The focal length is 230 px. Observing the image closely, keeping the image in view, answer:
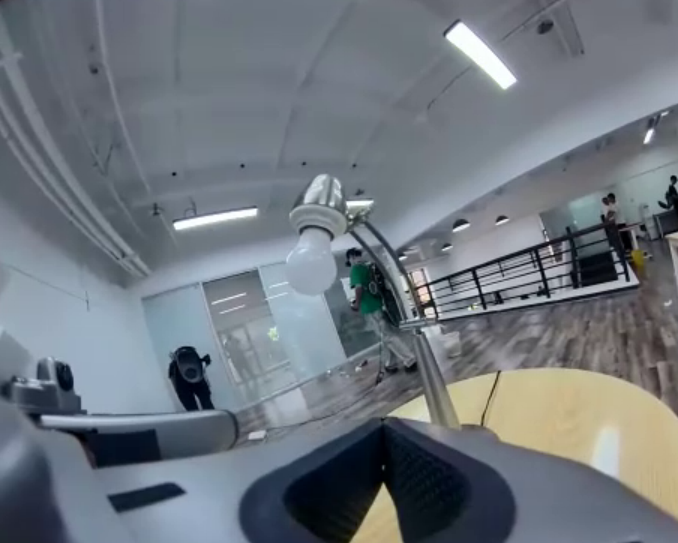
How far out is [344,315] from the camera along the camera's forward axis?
4.826 meters

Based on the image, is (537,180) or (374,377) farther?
(537,180)

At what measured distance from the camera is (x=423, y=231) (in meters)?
4.784

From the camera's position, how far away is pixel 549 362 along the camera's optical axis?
1294 millimetres

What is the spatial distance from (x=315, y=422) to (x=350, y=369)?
68.69 inches

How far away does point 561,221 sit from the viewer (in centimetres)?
433.5

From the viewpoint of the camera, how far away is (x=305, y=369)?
419.0 centimetres

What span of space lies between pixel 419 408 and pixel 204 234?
4.940 meters

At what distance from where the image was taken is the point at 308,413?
249.8 centimetres

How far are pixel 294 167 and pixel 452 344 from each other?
12.992 ft

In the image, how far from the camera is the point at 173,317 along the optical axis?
372.9 centimetres

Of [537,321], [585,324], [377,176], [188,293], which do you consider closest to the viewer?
[585,324]

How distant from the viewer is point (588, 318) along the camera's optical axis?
1.556 meters

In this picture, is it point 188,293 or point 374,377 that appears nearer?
point 374,377

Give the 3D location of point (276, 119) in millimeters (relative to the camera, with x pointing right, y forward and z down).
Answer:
(-937, 3024, -2176)

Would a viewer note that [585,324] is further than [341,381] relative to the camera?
No

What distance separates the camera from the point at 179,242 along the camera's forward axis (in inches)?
162.50

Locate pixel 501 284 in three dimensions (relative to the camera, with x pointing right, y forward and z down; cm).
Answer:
(357.5, 420.6, 19.2)

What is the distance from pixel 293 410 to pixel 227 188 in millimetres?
3636

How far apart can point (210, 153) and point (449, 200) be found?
4161mm

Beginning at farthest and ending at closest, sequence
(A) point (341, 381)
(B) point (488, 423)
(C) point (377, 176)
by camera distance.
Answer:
(C) point (377, 176) > (A) point (341, 381) > (B) point (488, 423)

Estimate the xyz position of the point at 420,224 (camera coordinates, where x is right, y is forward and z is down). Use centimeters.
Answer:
(177.5, 479.1, -108.4)

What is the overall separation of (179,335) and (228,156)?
10.160ft
